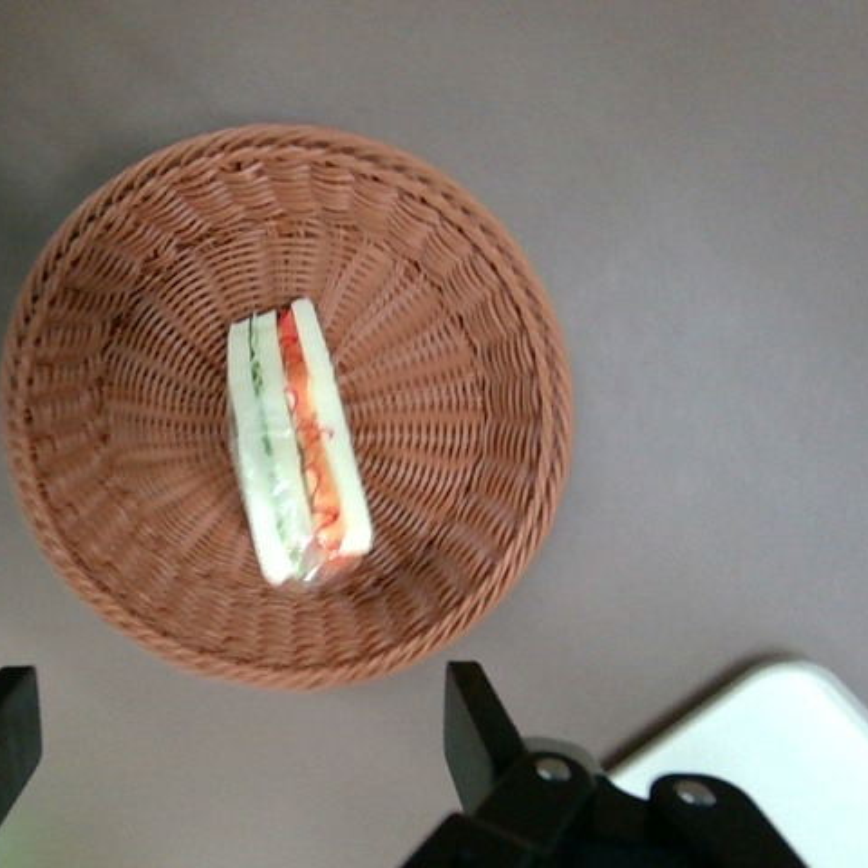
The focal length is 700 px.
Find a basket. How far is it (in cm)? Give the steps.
Location: (109, 344)
Edges: (10, 462), (565, 351)
Apparent size = sqrt((565 - 10)^2 + (462 - 351)^2) = 566 px
Actual size: about 29.1 cm
Distance from the camera = focal length * actual size / apparent size = 700 * 29.1 / 566 = 36.0 cm
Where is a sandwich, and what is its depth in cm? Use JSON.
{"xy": [297, 451], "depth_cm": 31.7}
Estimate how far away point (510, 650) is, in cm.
43.7
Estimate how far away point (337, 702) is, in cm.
45.5
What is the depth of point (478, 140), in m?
0.371
